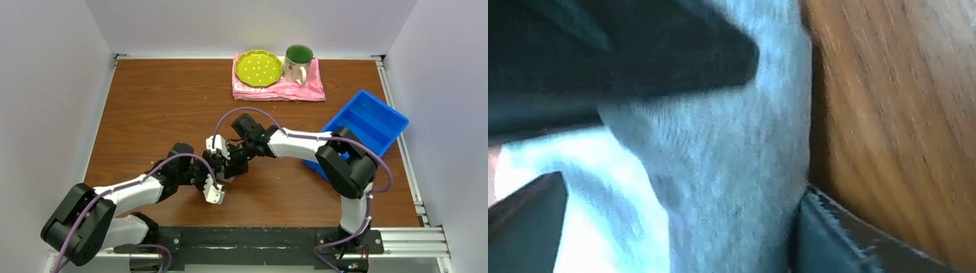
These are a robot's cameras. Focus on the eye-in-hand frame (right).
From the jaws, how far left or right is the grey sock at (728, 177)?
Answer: right by 0.5 in
